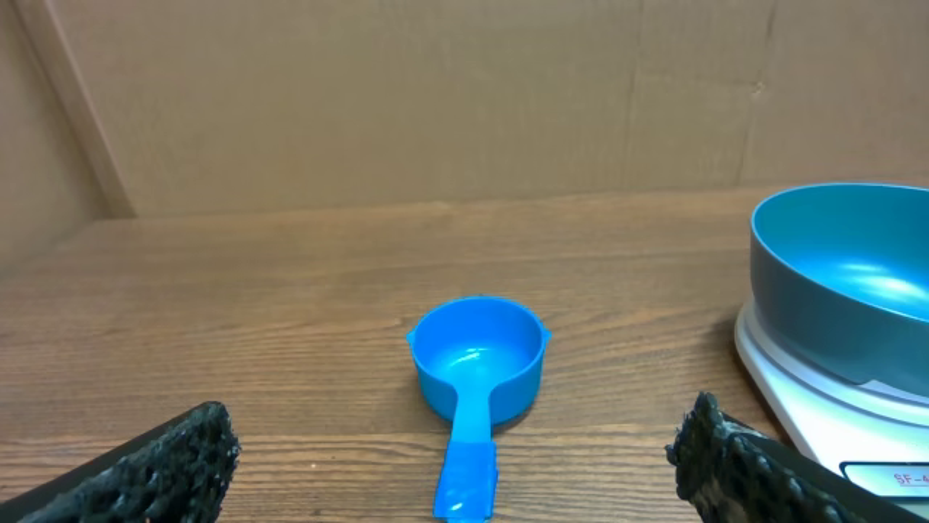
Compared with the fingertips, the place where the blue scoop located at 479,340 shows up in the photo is higher.
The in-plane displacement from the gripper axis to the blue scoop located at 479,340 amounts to 1 centimeter to the right and 13 centimeters down.
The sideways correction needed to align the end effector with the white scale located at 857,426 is 21 centimeters to the right.
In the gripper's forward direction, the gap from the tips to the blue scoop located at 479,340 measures 22 centimeters.
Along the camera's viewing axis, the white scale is 25 centimeters out.
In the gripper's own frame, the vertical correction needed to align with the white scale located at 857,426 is 12 centimeters down.
